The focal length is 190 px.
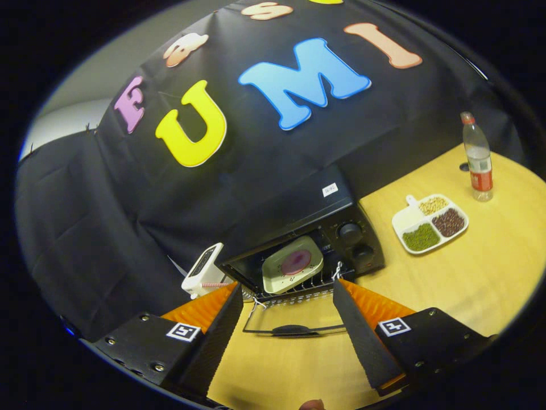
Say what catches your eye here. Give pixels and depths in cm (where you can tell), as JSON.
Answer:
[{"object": "pale squarish plate", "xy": [282, 277], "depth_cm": 36.3}, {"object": "door", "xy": [293, 324]}]

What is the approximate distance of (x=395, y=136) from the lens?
0.43 m

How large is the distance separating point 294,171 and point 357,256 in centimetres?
38.4

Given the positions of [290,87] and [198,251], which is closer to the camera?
[290,87]

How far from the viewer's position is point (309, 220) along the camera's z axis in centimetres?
29.2

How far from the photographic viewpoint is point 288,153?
1.842ft

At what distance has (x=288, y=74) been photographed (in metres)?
0.43

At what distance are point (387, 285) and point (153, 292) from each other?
49.65 inches

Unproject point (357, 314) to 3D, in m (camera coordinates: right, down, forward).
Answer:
(0.048, 0.073, 0.081)

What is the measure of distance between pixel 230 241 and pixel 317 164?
366 millimetres

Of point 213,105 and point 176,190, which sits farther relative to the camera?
point 176,190

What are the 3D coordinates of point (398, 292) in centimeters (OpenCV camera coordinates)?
(22.0, 17.5, 23.0)

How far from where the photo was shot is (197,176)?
0.68m

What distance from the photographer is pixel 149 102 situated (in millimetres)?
565

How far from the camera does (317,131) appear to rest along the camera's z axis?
501 millimetres

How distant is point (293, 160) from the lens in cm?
56.8

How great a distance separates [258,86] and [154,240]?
3.070ft

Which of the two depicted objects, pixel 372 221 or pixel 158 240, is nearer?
pixel 372 221
